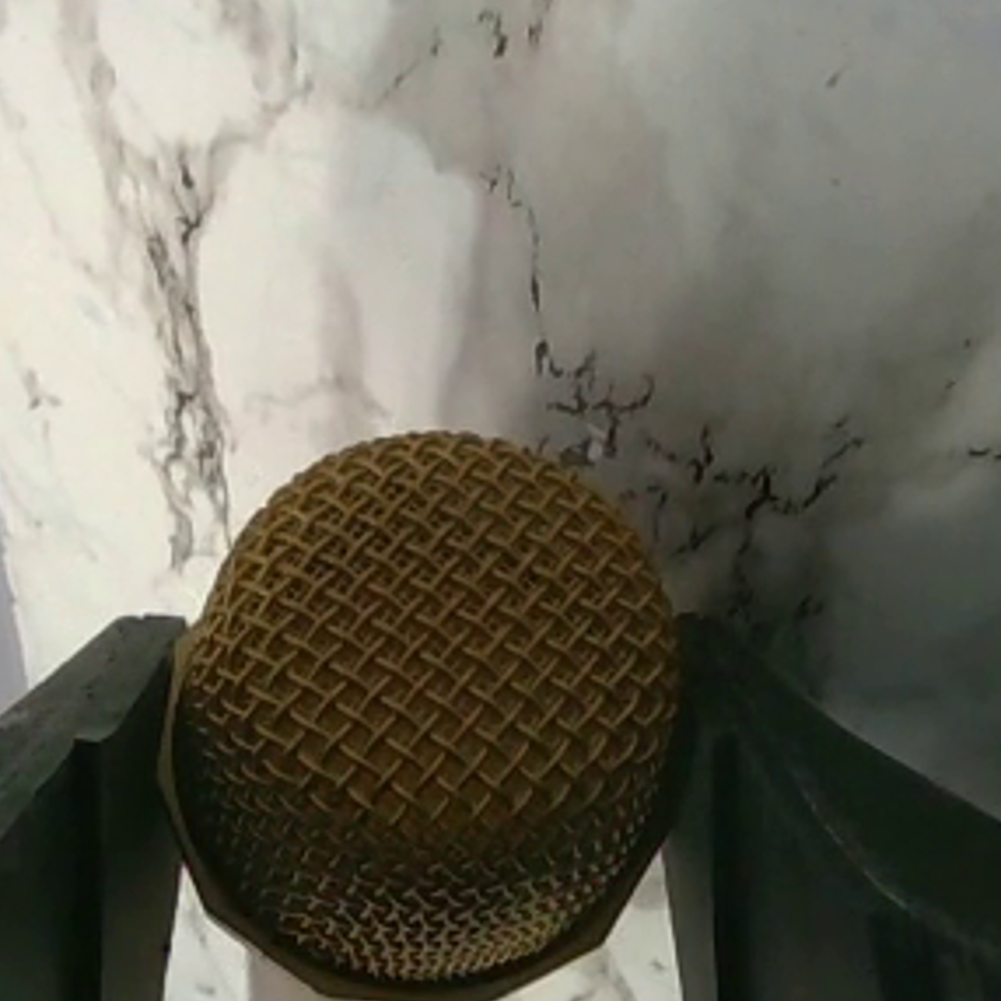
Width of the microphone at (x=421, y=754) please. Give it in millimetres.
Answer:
46 millimetres
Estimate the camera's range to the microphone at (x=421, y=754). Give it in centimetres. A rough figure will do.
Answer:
12 centimetres
